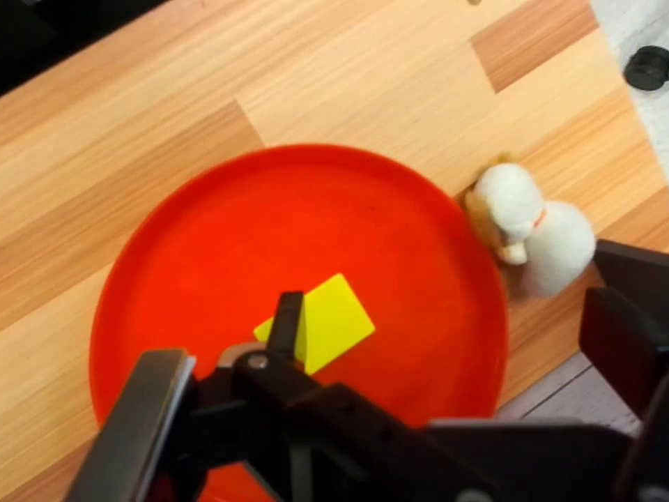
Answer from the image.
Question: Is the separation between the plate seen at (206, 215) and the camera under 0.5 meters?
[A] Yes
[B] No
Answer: A

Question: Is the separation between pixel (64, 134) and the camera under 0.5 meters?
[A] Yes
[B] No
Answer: A

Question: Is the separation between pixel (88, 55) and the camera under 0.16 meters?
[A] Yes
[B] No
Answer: B

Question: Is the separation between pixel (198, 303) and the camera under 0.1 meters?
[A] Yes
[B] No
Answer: B

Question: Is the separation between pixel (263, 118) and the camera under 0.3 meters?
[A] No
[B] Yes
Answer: B

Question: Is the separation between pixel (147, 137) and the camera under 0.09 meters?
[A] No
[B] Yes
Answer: A

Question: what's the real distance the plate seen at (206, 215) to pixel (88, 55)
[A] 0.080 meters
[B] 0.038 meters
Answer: A

